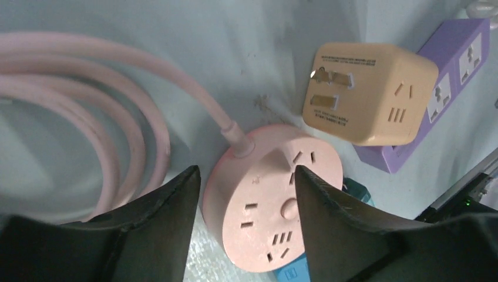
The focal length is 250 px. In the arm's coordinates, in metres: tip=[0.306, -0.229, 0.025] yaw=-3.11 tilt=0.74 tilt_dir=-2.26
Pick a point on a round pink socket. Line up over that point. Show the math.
Round pink socket: pixel (276, 200)
Spot straight below the gripper: (246, 171)
Gap right in the picture ≈ 0.015 m
Gap up in the picture ≈ -0.020 m
Picture right, in the arm's axes = (cos(yaw), sin(yaw)) = (cos(-3.11), sin(-3.11)) = (-1.000, -0.032)
Picture up, in the arm's axes = (-sin(yaw), cos(yaw)) = (0.032, -1.000)
Move = gap right × picture right + gap up × picture up = 0.015 × (-1.000, -0.032) + (-0.020) × (0.032, -1.000) = (-0.016, 0.020) m
Goal = tip + move = (0.306, -0.229) + (-0.016, 0.020) = (0.290, -0.209) m
Distance to move = √((-0.016)² + 0.020²) = 0.026 m
Lined up already (within 0.02 m)? 0.026 ≥ 0.02, so no
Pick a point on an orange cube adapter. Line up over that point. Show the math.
Orange cube adapter: pixel (370, 94)
Spot straight below the gripper: (246, 171)
Gap right in the picture ≈ 0.060 m
Gap up in the picture ≈ 0.044 m
Picture right, in the arm's axes = (cos(yaw), sin(yaw)) = (cos(-3.11), sin(-3.11)) = (-1.000, -0.032)
Picture up, in the arm's axes = (-sin(yaw), cos(yaw)) = (0.032, -1.000)
Move = gap right × picture right + gap up × picture up = 0.060 × (-1.000, -0.032) + 0.044 × (0.032, -1.000) = (-0.059, -0.046) m
Goal = tip + move = (0.306, -0.229) + (-0.059, -0.046) = (0.247, -0.275) m
Distance to move = √((-0.059)² + (-0.046)²) = 0.075 m
Lined up already (within 0.02 m)? 0.075 ≥ 0.02, so no
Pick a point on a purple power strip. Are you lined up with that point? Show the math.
Purple power strip: pixel (455, 82)
Spot straight below the gripper: (246, 171)
Gap right in the picture ≈ 0.213 m
Gap up in the picture ≈ 0.038 m
Picture right, in the arm's axes = (cos(yaw), sin(yaw)) = (cos(-3.11), sin(-3.11)) = (-1.000, -0.032)
Picture up, in the arm's axes = (-sin(yaw), cos(yaw)) = (0.032, -1.000)
Move = gap right × picture right + gap up × picture up = 0.213 × (-1.000, -0.032) + 0.038 × (0.032, -1.000) = (-0.212, -0.045) m
Goal = tip + move = (0.306, -0.229) + (-0.212, -0.045) = (0.094, -0.274) m
Distance to move = √((-0.212)² + (-0.045)²) = 0.217 m
Lined up (within 0.02 m)? 0.217 ≥ 0.02, so no
